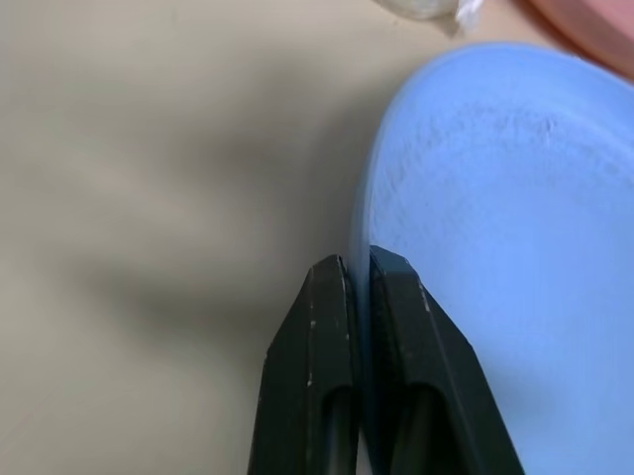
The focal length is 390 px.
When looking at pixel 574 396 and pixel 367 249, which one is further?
pixel 574 396

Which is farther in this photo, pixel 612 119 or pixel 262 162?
pixel 612 119

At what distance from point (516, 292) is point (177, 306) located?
0.339ft

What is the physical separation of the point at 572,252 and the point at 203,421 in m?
0.13

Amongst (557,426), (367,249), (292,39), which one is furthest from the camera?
(292,39)

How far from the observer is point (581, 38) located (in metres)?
0.18

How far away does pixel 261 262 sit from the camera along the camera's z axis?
0.12m

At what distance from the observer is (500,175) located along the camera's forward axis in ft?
0.46

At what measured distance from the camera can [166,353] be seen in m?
0.10

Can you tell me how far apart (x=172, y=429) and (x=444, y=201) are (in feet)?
0.34

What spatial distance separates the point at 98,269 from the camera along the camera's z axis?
104mm

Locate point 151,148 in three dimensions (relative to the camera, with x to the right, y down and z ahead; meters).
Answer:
(-0.050, -0.027, 0.119)

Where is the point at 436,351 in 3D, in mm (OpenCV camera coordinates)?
(19, 18, 62)

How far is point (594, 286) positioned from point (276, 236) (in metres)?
0.11

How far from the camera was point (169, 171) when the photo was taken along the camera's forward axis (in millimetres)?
119

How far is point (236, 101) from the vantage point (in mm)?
133

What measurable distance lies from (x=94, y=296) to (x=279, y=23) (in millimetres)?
118

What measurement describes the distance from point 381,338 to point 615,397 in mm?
104

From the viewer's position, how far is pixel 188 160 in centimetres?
12.1

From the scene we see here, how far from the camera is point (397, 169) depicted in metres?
0.13

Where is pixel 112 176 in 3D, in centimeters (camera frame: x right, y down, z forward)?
(-5.9, -1.8, 11.3)

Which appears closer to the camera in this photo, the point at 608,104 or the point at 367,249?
the point at 367,249

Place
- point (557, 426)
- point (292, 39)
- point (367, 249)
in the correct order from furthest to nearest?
point (292, 39), point (557, 426), point (367, 249)
